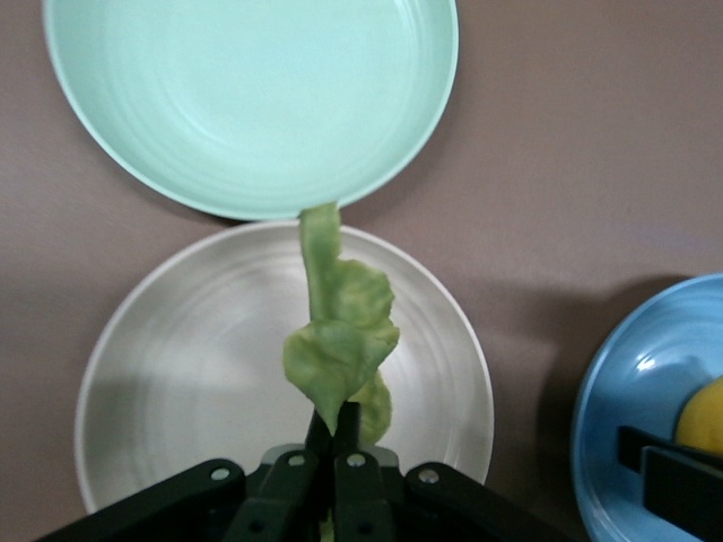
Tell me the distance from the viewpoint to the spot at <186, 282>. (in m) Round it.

0.21

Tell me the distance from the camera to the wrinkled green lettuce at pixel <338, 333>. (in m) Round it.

0.14

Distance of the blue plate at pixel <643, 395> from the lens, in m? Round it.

0.25

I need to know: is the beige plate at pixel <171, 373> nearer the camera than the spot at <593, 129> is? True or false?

true

